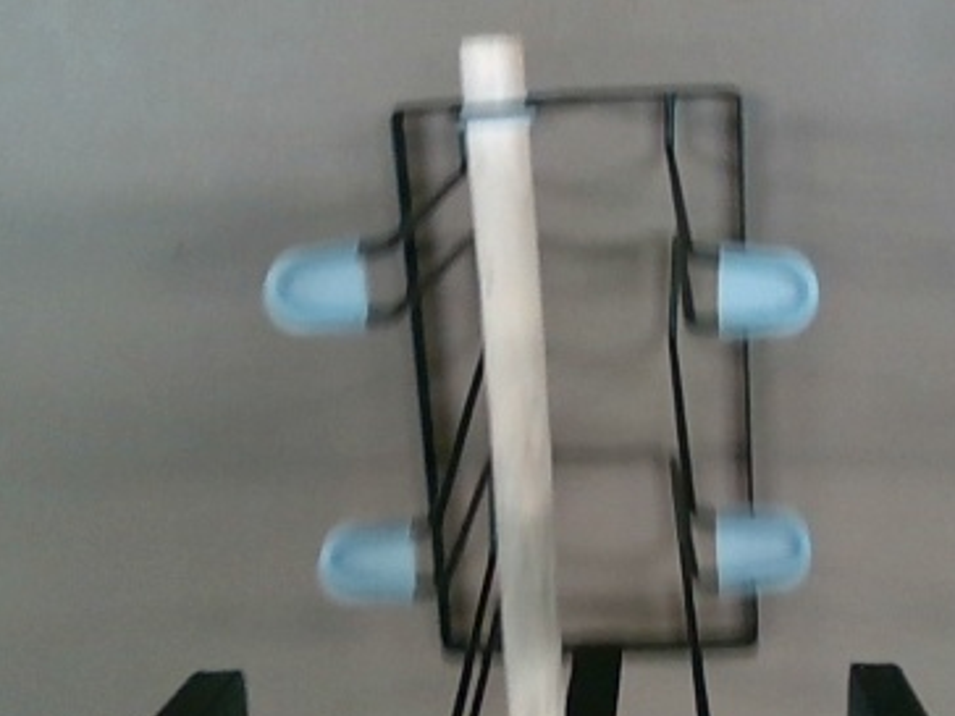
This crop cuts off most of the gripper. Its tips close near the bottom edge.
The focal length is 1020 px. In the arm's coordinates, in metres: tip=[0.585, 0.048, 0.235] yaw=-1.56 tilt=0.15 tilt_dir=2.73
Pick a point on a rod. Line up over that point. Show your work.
Rod: at (518, 499)
Going straight down, the gripper lands at: (627, 326)
Error right in the image ~ -0.015 m
Error up in the image ~ 0.006 m, after correcting for the viewing angle (in raw pixels, the point is below the landing spot)
Image right, in the arm's axes = (cos(yaw), sin(yaw)) = (cos(-1.56), sin(-1.56)) = (0.011, -1.000)
Image up, in the arm's axes = (-sin(yaw), cos(yaw)) = (1.000, 0.011)
Move = error right * image right + error up * image up = -0.015 * (0.011, -1.000) + 0.006 * (1.000, 0.011) = (0.006, 0.015) m
Goal = tip + move = (0.585, 0.048) + (0.006, 0.015) = (0.591, 0.063) m
Distance to move = sqrt(0.006**2 + 0.015**2) = 0.016 m
Lined up before the move (within 0.02 m)? 0.016 < 0.02, so yes
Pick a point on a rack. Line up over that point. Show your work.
Rack: at (570, 371)
Going straight down, the gripper lands at: (627, 326)
Error right in the image ~ -0.023 m
Error up in the image ~ -0.018 m
Image right, in the arm's axes = (cos(yaw), sin(yaw)) = (cos(-1.56), sin(-1.56)) = (0.011, -1.000)
Image up, in the arm's axes = (-sin(yaw), cos(yaw)) = (1.000, 0.011)
Move = error right * image right + error up * image up = -0.023 * (0.011, -1.000) + (-0.018) * (1.000, 0.011) = (-0.018, 0.023) m
Goal = tip + move = (0.585, 0.048) + (-0.018, 0.023) = (0.567, 0.071) m
Distance to move = sqrt((-0.018)**2 + 0.023**2) = 0.029 m
Lined up before the move (within 0.02 m)? 0.029 >= 0.02, so no
